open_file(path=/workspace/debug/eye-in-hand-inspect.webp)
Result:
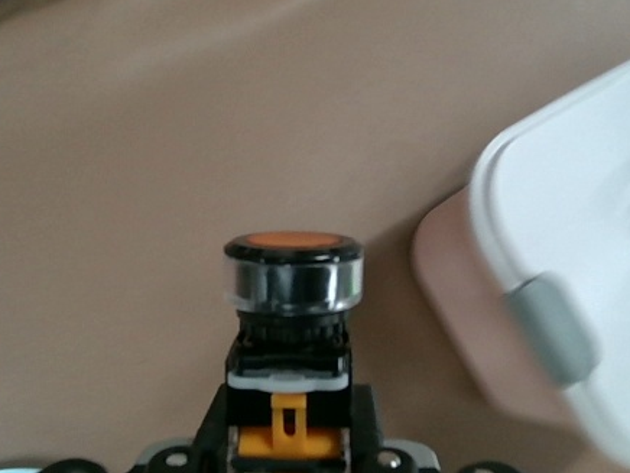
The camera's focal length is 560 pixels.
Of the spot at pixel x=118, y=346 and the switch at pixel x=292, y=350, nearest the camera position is the switch at pixel x=292, y=350.
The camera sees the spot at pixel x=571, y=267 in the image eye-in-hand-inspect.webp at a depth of 34.6 cm.
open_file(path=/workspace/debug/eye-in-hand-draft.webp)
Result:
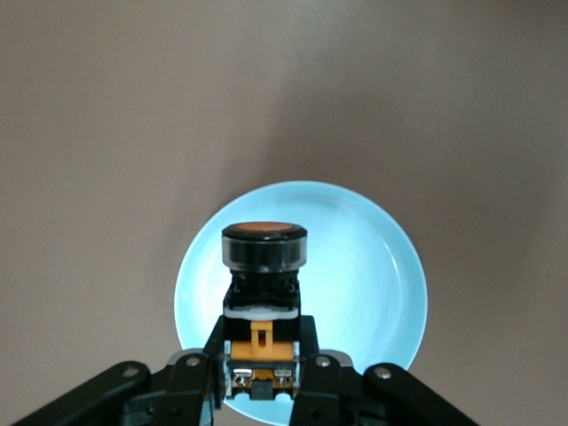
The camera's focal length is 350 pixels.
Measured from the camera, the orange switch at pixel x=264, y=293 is 13.1 cm away.
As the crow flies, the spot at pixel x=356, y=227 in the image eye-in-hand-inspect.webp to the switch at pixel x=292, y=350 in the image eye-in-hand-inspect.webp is 34.6 cm.
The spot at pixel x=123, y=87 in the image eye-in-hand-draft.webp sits 25.2 cm from the camera.
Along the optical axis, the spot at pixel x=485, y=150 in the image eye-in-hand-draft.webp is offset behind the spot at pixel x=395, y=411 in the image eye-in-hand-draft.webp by 16.5 cm.
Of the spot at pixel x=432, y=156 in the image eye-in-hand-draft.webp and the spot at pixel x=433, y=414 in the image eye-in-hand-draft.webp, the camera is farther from the spot at pixel x=432, y=156 in the image eye-in-hand-draft.webp.
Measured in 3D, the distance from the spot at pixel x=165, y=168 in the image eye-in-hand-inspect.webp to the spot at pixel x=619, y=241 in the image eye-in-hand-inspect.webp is 33.1 cm.
